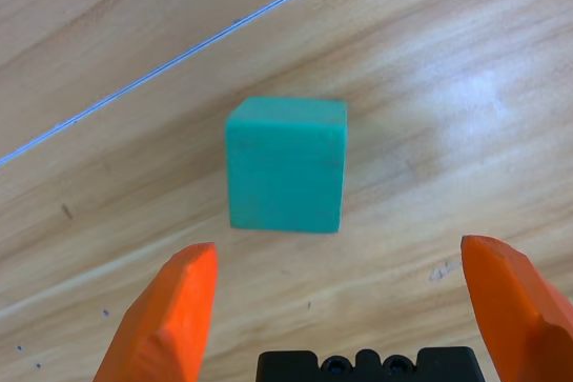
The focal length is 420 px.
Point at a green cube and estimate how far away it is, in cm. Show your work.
Position in the image: (286, 164)
Opposite edges: (226, 161), (344, 167)
Apparent span = sqrt((344 - 226)**2 + (167 - 161)**2) = 118 px
Physical span ~ 4.0 cm
Distance = focal length * physical span / apparent span = 420 * 4.0 / 118 = 14.2 cm
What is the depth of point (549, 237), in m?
0.192
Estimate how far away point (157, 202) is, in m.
0.195
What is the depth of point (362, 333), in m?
0.227
